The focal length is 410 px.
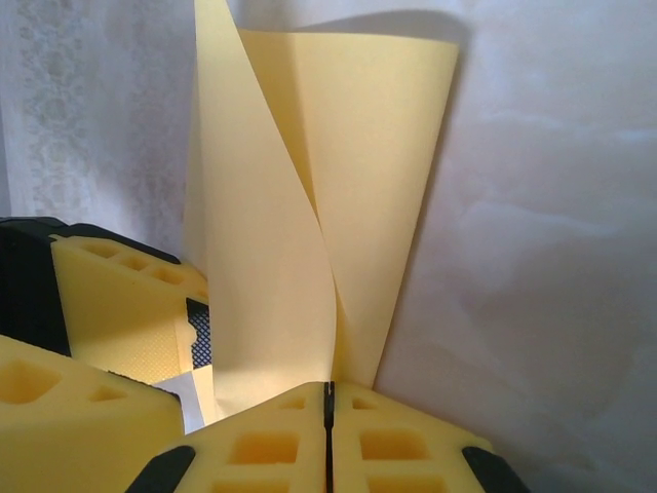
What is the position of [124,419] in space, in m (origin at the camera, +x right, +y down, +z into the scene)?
(-0.037, 0.030, 0.072)

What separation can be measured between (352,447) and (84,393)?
50mm

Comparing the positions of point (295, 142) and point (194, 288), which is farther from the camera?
point (194, 288)

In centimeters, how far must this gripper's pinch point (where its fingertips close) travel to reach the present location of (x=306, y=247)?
3.7

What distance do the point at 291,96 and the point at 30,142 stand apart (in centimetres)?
38.0

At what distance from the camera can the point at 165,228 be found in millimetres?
162

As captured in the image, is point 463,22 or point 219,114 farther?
point 219,114

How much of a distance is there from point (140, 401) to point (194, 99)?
9.6 cm

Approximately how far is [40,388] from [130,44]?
147 millimetres

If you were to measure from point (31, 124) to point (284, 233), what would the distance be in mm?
368

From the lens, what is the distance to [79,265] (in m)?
0.122

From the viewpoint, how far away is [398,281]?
0.081 meters

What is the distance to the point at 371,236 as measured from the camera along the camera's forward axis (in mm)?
85

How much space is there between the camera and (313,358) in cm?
9.8

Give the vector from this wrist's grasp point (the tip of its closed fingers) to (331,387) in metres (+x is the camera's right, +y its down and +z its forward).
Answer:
(0.000, -0.006, -0.007)

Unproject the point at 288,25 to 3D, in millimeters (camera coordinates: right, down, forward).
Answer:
(-9, -54, 95)

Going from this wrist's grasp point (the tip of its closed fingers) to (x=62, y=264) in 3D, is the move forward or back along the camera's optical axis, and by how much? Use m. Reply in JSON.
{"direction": "forward", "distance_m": 0.030}

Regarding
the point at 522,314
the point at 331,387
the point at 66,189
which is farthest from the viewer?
the point at 66,189

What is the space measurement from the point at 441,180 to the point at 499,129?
1.3 cm

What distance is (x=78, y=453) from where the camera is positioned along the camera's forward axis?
0.221ft

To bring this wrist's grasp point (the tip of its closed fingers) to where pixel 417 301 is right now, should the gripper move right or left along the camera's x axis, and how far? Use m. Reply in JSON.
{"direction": "right", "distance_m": 0.017}

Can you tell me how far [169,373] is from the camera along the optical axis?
0.130 metres

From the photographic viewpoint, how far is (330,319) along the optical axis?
9.3cm

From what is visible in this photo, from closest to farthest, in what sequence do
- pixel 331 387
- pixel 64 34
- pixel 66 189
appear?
1. pixel 331 387
2. pixel 64 34
3. pixel 66 189

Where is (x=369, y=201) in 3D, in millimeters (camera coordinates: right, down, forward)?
(8, -10, 83)

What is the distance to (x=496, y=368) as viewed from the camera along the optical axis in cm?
6.8

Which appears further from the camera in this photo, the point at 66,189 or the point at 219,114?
the point at 66,189
